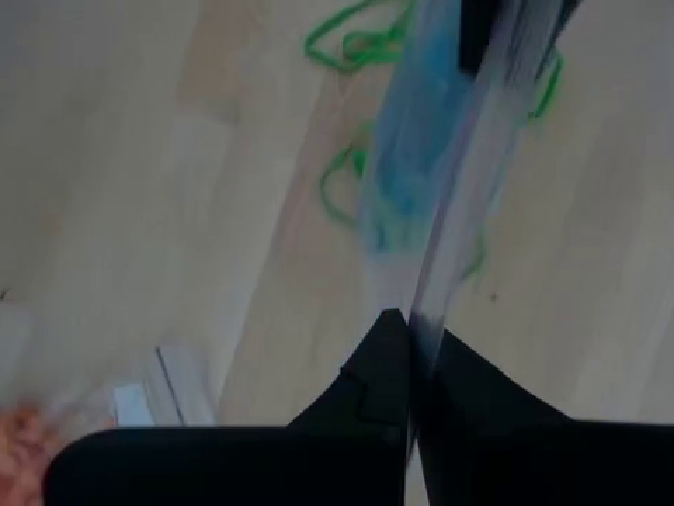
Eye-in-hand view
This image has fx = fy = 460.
From the lens, the spot at pixel (159, 281) is about 29.1 cm away.
Going straight from the spot at pixel (159, 281) to the spot at pixel (87, 222) covers 5.8 cm.
Relative to the camera, the spot at pixel (525, 245) sits at a depth of 28.3 cm.
The distance of the spot at pixel (525, 245) from the spot at pixel (489, 350) is about 7.1 cm.
The spot at pixel (37, 436) lies at a distance from the spot at pixel (524, 134) of about 35.2 cm.
The distance from the camera to the spot at pixel (122, 44) is 28.5 cm.
The spot at pixel (87, 222) has a depth from the camera of 29.1 cm.
